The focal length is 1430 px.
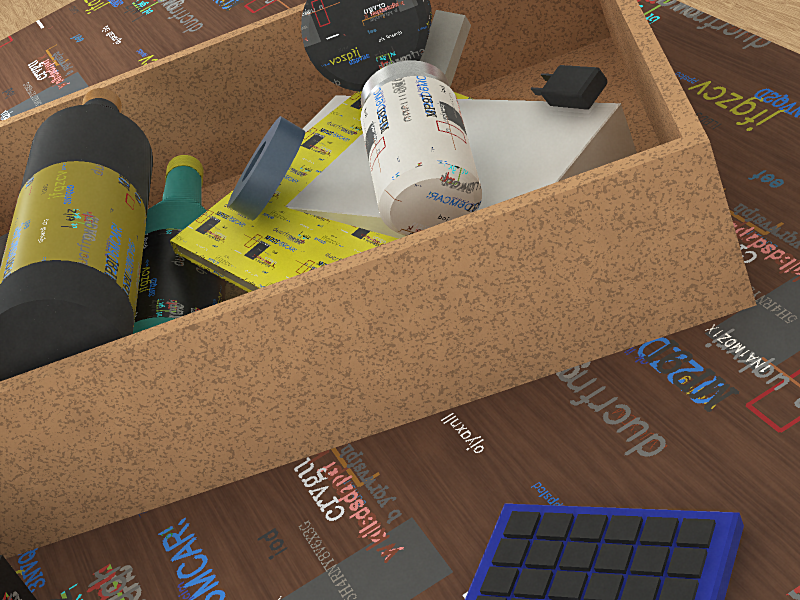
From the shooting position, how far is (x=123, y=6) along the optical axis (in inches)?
65.35

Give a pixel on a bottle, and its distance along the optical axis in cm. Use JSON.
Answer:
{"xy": [75, 236], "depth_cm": 89.2}

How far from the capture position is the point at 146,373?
84.6 centimetres

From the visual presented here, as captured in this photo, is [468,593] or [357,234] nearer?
[468,593]

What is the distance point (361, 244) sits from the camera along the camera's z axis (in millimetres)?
942

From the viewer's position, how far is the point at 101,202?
3.058 feet

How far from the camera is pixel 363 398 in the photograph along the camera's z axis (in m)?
0.87

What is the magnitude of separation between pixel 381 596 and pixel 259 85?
52.9cm

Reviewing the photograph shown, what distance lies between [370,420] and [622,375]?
0.16 meters

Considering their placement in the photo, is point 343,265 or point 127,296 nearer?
point 343,265

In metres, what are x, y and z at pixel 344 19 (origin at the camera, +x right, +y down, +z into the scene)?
(-0.038, -0.190, 0.968)

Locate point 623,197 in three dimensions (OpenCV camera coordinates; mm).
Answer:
(125, -57, 800)

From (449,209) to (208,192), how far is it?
1.296 ft

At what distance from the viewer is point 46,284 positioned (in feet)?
2.79

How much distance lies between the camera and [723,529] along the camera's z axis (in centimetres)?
70.6

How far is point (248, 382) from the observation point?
0.86 meters

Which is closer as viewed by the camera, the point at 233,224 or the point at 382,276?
the point at 382,276

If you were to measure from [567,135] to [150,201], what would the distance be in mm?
440
